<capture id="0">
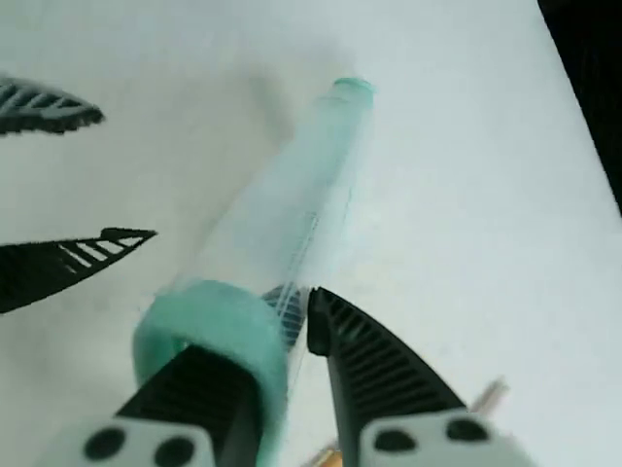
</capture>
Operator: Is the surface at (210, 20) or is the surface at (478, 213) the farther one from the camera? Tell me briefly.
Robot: It's the surface at (478, 213).
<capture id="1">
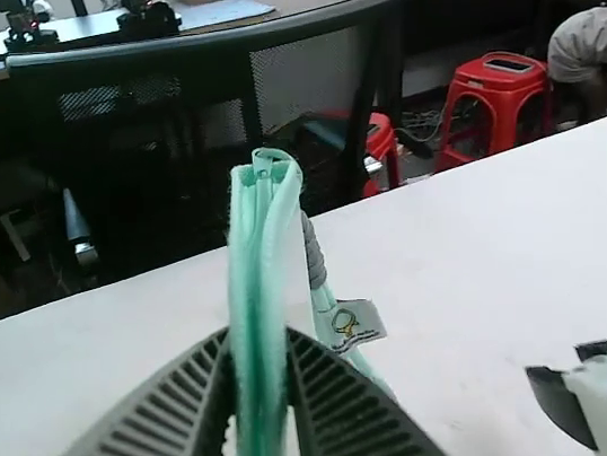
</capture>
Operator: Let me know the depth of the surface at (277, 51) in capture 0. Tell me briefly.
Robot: I'd estimate 306 mm.
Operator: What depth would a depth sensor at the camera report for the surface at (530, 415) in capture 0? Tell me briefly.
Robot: 366 mm.
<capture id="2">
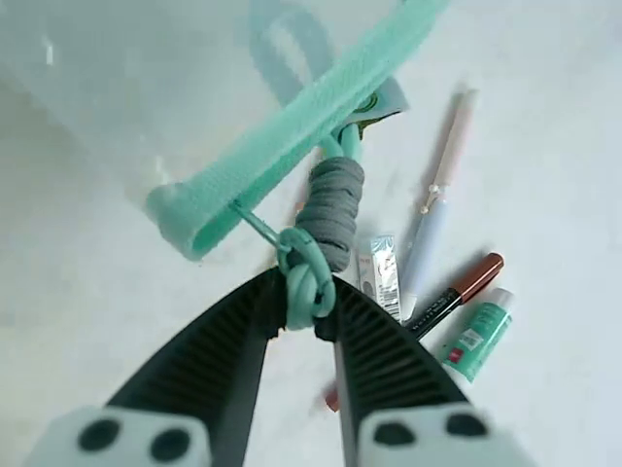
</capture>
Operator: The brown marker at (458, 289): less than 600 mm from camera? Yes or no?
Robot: yes
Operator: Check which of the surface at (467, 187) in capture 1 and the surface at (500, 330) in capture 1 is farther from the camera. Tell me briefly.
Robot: The surface at (467, 187) in capture 1 is the farther one.
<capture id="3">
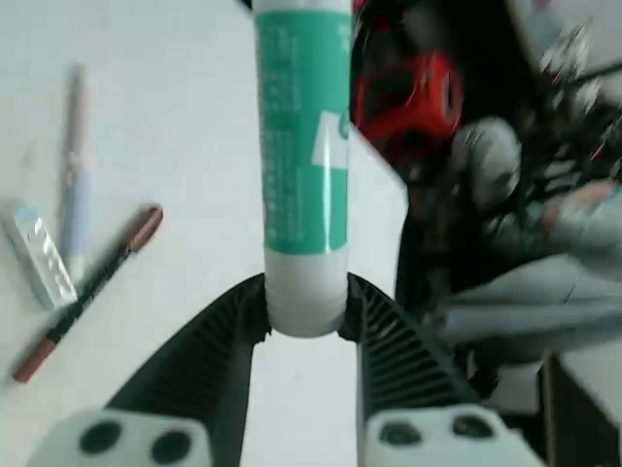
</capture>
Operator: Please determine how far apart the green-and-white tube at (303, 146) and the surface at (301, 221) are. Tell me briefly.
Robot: Looks like 19 mm.
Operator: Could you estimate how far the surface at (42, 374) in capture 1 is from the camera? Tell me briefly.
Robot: 422 mm, roughly.
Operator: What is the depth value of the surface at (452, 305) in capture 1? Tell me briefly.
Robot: About 426 mm.
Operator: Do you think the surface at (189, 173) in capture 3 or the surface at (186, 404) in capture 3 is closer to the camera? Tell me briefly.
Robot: The surface at (186, 404) in capture 3, it seems.
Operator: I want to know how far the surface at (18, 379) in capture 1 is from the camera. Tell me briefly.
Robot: The depth is 421 mm.
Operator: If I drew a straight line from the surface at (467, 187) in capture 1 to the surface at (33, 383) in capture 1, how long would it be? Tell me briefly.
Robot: The distance is about 467 mm.
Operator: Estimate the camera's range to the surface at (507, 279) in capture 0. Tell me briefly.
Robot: The surface at (507, 279) in capture 0 sits about 358 mm away.
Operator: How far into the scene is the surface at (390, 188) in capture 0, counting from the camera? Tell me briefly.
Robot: Estimated at 329 mm.
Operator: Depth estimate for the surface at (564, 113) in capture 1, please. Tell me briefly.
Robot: That's 1722 mm.
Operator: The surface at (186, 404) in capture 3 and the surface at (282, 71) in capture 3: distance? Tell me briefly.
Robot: Estimated: 73 mm.
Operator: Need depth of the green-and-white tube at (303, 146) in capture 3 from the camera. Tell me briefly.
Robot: The green-and-white tube at (303, 146) in capture 3 sits about 103 mm away.
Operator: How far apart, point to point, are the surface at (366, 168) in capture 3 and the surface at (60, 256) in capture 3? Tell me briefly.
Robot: 407 mm
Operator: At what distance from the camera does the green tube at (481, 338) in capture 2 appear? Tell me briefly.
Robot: That's 275 mm.
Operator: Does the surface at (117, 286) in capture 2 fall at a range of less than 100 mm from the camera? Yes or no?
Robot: no
